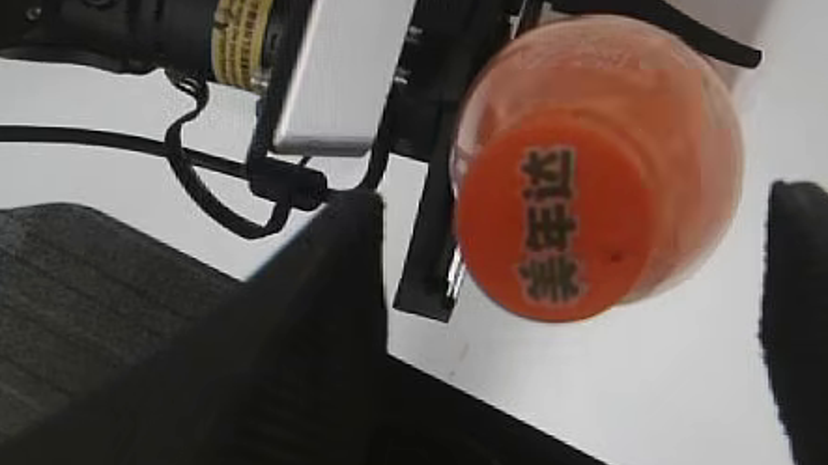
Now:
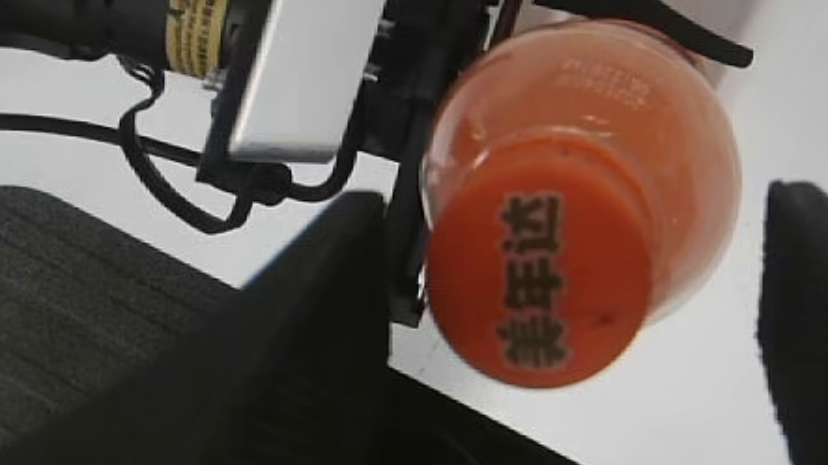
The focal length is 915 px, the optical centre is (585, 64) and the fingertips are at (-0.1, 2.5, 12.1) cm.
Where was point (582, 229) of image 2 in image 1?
[593, 178]
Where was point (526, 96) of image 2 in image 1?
[542, 74]
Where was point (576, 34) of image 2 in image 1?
[589, 25]
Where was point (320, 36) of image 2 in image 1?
[356, 37]
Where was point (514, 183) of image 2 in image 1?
[532, 140]
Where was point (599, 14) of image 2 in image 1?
[612, 12]
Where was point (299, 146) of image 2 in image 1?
[338, 139]
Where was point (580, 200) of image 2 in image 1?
[591, 154]
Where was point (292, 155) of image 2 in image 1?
[331, 147]
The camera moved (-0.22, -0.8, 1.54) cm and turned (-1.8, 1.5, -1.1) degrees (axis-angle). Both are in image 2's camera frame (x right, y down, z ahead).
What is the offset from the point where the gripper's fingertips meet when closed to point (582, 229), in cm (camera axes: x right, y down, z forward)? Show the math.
Same point in image 1: (593, 178)
Lens distortion: small
With the camera's turn undone = (593, 178) rotated by (1.8, -1.5, 1.1) degrees = (567, 149)
Disparity in y = 149 - 229 = -80 px
Pixels from centre = 149 - 64 = 85 px
Depth = (focal length · move down - pixels from centre · move ahead) / disparity = (915 · (-0.8) - 85 · 1.54) / (-80) = (-732 - 130.9) / (-80) = -862.9 / (-80) = 10.8 cm
Right of the camera = (x - centre x) · depth / focal length = (582 - 585) · 10.8 / 915 = 0.0 cm
Down from the camera = (y - centre y) · depth / focal length = (229 - 64) · 10.8 / 915 = 1.9 cm
Offset = (right, down, depth) - fingertips = (0.0, 1.9, 10.8) - (-0.1, 2.5, 12.1) = (0.1, -0.6, -1.3) cm
If I closed now, would that point be between the fingertips? maybe
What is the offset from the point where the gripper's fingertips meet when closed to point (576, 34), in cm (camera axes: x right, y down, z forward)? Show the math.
Same point in image 1: (589, 25)
Lens distortion: small
With the camera's turn undone = (589, 25) rotated by (1.8, -1.5, 1.1) degrees = (566, -4)
Disparity in y = -4 - 34 = -38 px
Pixels from centre = -4 - 64 = -68 px
Depth = (focal length · move down - pixels from centre · move ahead) / disparity = (915 · (-0.8) - (-68) · 1.54) / (-38) = (-732 - (-104.72)) / (-38) = -627.28 / (-38) = 16.5 cm
Right of the camera = (x - centre x) · depth / focal length = (576 - 585) · 16.5 / 915 = -0.2 cm
Down from the camera = (y - centre y) · depth / focal length = (34 - 64) · 16.5 / 915 = -0.5 cm
Offset = (right, down, depth) - fingertips = (-0.2, -0.5, 16.5) - (-0.1, 2.5, 12.1) = (-0.1, -3.0, 4.4) cm
If I closed now, would that point be between the fingertips? no
